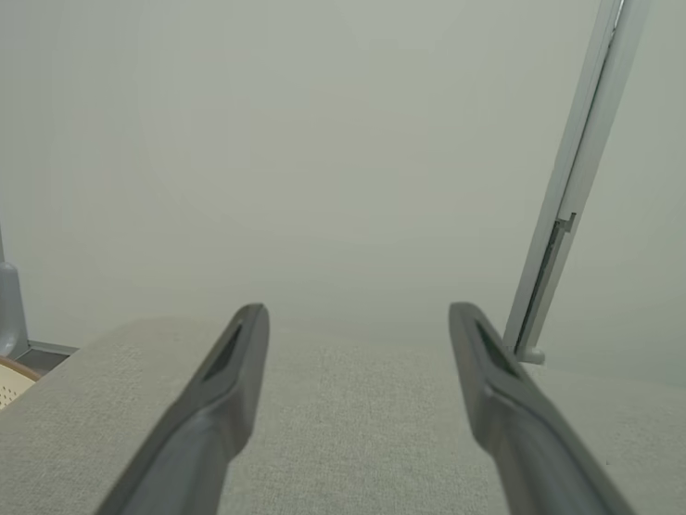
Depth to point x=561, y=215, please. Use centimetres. around 77.9 centimetres
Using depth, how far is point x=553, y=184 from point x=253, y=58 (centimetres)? around 53.7 centimetres
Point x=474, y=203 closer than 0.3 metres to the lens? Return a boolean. false
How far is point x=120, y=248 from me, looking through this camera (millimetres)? around 887 millimetres
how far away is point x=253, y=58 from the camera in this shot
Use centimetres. around 75.4 centimetres
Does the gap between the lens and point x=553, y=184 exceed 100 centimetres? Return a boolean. false
